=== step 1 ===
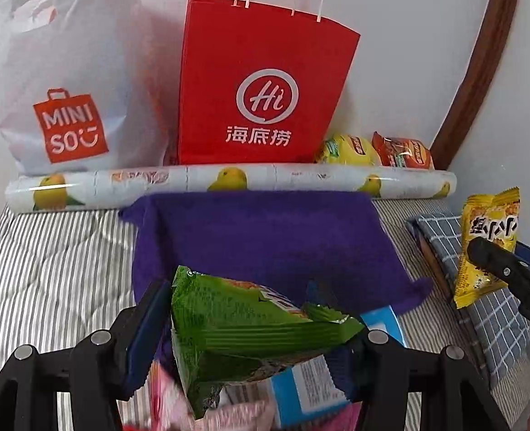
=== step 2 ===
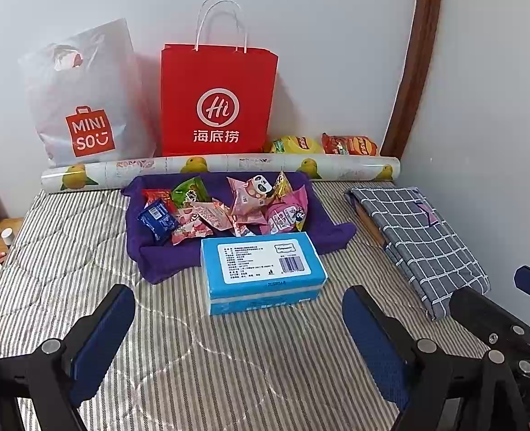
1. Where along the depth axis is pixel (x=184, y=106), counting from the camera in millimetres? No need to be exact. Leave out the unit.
504
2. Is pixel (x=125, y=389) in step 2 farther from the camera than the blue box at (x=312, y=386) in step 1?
Yep
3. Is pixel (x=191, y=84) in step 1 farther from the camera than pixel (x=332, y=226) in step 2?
Nope
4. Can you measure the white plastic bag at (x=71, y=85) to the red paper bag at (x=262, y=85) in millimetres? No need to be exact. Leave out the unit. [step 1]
235
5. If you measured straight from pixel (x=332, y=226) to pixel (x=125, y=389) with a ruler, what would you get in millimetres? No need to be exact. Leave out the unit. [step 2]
403
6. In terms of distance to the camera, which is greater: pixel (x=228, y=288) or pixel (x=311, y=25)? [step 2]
pixel (x=311, y=25)
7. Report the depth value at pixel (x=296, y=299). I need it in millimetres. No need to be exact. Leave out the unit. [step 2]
381
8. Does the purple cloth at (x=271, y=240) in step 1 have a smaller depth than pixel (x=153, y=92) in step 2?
Yep
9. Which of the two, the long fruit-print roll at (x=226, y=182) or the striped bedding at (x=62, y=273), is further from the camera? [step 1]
long fruit-print roll
